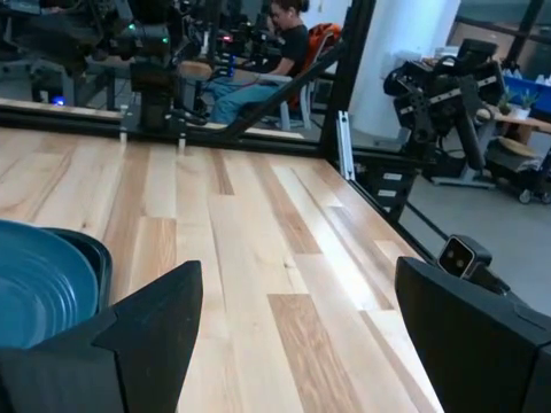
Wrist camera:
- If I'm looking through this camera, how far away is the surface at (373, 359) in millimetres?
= 315
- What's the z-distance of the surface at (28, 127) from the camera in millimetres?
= 651
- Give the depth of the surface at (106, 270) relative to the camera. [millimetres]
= 327
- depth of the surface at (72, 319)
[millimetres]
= 281
